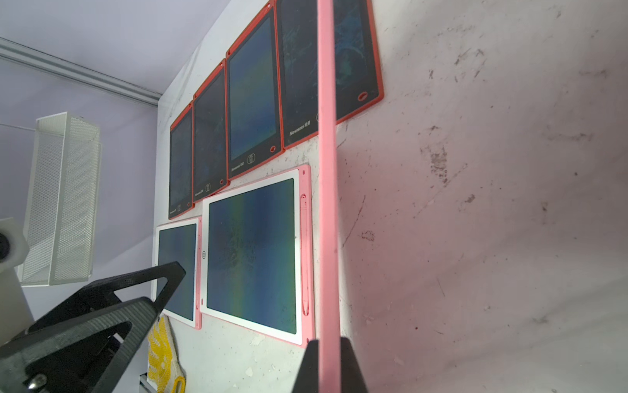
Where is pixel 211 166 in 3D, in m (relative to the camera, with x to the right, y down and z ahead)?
(-0.187, -0.049, 0.489)

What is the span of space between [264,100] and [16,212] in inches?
24.43

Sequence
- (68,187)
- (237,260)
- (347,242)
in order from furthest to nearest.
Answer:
(68,187) > (237,260) > (347,242)

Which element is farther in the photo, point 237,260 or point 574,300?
point 237,260

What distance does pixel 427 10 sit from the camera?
220mm

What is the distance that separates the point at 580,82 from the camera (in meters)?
0.146

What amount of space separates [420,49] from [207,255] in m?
0.431

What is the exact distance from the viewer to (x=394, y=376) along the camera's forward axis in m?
0.208

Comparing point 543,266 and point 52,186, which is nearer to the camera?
point 543,266

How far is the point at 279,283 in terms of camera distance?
1.060 feet

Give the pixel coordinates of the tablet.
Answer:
[327,179]

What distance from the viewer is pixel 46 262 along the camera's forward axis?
58.2 cm

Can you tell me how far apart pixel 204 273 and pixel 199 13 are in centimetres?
48.9

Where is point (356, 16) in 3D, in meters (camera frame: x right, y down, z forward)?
(0.044, -0.172, 0.271)

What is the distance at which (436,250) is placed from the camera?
0.195m

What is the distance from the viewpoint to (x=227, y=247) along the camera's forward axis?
42.2cm

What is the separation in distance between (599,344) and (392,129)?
0.604 ft

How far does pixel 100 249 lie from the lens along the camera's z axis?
679mm
